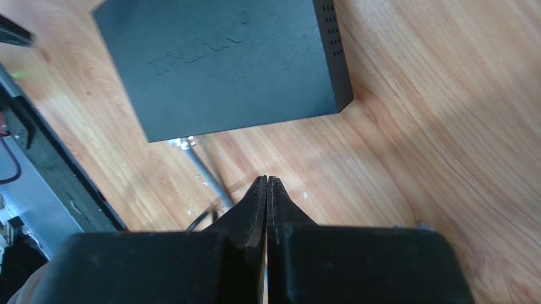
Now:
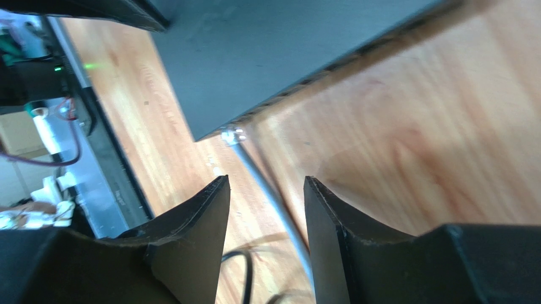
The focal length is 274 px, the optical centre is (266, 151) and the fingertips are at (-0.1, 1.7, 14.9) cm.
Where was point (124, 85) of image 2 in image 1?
[61, 80]
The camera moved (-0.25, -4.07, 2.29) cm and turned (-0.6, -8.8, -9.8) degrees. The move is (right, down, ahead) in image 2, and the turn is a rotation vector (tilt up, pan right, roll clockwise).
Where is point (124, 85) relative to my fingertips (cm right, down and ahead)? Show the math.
Match in image 1: (61, 80)
Lens distortion: small
Corrected for the turn = (61, 80) rotated by (0.6, 8.8, 9.8) degrees = (133, 56)
Shift in y = 56 − 85 = -29 px
Pixels from centre = 56 − 151 = -95 px
Depth = (focal length × move down − pixels from centre × move ahead) ÷ shift = (274 × (-4.07) − (-95) × 2.29) ÷ (-29) = (-1115.18 − (-217.55)) ÷ (-29) = -897.63 ÷ (-29) = 31.0 cm
Right of the camera ≈ -16.2 cm
Down from the camera ≈ -7.6 cm
Offset = (right, down, depth) − fingertips = (-16.2, -7.6, 31.0) − (-0.1, 1.7, 14.9) = (-16.1, -9.3, 16.1) cm
Would closing now pinch that exact spot? no
